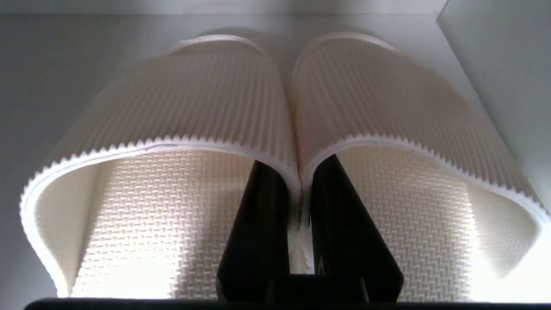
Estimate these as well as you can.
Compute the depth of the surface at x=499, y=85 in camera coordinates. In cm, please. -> Roughly 18.4 cm.
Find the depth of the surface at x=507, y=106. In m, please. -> The surface at x=507, y=106 sits about 0.181 m away.
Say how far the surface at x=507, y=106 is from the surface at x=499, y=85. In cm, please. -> They're about 1.5 cm apart.
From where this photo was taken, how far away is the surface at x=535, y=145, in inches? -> 6.5 in.
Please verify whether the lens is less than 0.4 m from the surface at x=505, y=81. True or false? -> True.
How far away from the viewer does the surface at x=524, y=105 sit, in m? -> It's about 0.169 m away.
